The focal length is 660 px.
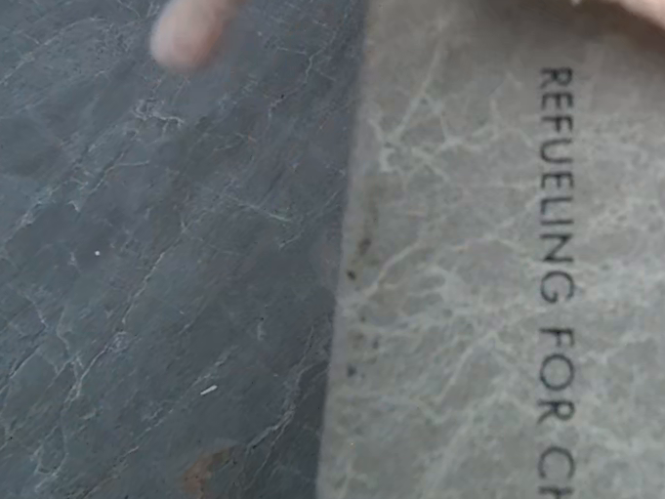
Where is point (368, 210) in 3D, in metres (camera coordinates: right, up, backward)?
(0.006, 0.005, -0.094)

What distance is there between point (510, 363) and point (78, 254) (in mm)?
239

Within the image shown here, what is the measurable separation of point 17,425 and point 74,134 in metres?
0.112

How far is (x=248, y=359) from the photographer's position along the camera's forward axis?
0.253 meters

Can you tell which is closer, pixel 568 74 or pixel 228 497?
pixel 568 74

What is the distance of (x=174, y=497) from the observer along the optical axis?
0.791ft

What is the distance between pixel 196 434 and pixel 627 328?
19.4 centimetres

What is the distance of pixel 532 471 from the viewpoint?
78 millimetres

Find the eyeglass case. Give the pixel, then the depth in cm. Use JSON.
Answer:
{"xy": [572, 386], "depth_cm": 7.8}

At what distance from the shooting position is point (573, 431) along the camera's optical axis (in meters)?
0.077

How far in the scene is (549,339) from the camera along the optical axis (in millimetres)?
80

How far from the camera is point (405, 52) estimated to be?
99 millimetres

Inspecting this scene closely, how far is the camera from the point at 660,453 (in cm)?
7.2

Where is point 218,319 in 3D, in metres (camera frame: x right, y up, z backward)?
(-0.036, -0.024, -0.263)

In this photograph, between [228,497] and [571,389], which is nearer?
[571,389]

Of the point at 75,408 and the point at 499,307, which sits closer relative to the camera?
the point at 499,307

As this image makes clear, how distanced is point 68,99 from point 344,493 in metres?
0.277

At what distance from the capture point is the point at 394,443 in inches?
3.38
